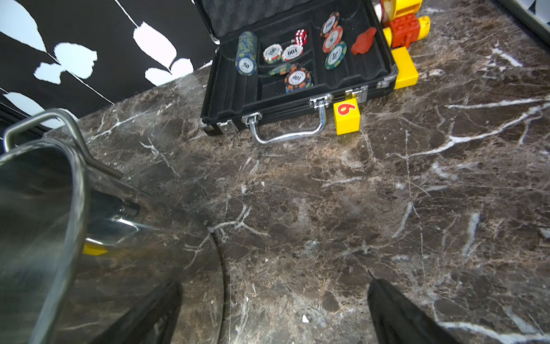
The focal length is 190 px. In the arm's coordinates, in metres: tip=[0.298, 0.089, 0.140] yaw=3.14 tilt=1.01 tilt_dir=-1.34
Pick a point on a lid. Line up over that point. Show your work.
Lid: at (226, 16)
Spot straight below the gripper: (314, 289)
Offset right in the image ≈ -0.110 m
Offset up in the image ≈ 0.418 m
Image right, in the arm's axes = (cos(yaw), sin(yaw)) = (cos(3.14), sin(3.14)) = (-1.000, 0.002)
Image up, in the arm's axes = (-sin(yaw), cos(yaw)) = (-0.002, -1.000)
Move = offset right · image right + offset up · image up = -0.110 · (-1.000, 0.002) + 0.418 · (-0.002, -1.000) = (0.109, -0.418) m
New position = tip + move = (0.298, 0.089) + (0.109, -0.418) = (0.407, -0.329) m
Length of the move = √(0.109² + (-0.418)²) = 0.432 m
Lined up before the move (within 0.02 m)? 0.432 ≥ 0.02, so no
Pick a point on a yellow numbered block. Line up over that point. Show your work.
Yellow numbered block: at (407, 76)
Spot straight below the gripper: (314, 289)
Offset right in the image ≈ 0.141 m
Offset up in the image ≈ 0.216 m
Image right, in the arm's axes = (cos(yaw), sin(yaw)) = (cos(3.14), sin(3.14)) = (-1.000, 0.002)
Image up, in the arm's axes = (-sin(yaw), cos(yaw)) = (-0.002, -1.000)
Move = offset right · image right + offset up · image up = 0.141 · (-1.000, 0.002) + 0.216 · (-0.002, -1.000) = (-0.141, -0.216) m
New position = tip + move = (0.298, 0.089) + (-0.141, -0.216) = (0.157, -0.127) m
Length of the move = √((-0.141)² + (-0.216)²) = 0.258 m
Lined up before the move (within 0.02 m)? 0.258 ≥ 0.02, so no
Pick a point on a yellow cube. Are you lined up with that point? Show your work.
Yellow cube: at (346, 109)
Spot straight below the gripper: (314, 289)
Offset right in the image ≈ 0.063 m
Offset up in the image ≈ 0.178 m
Image right, in the arm's axes = (cos(yaw), sin(yaw)) = (cos(3.14), sin(3.14)) = (-1.000, 0.002)
Image up, in the arm's axes = (-sin(yaw), cos(yaw)) = (-0.002, -1.000)
Move = offset right · image right + offset up · image up = 0.063 · (-1.000, 0.002) + 0.178 · (-0.002, -1.000) = (-0.063, -0.178) m
New position = tip + move = (0.298, 0.089) + (-0.063, -0.178) = (0.235, -0.089) m
Length of the move = √((-0.063)² + (-0.178)²) = 0.189 m
Lined up (within 0.02 m)? 0.189 ≥ 0.02, so no
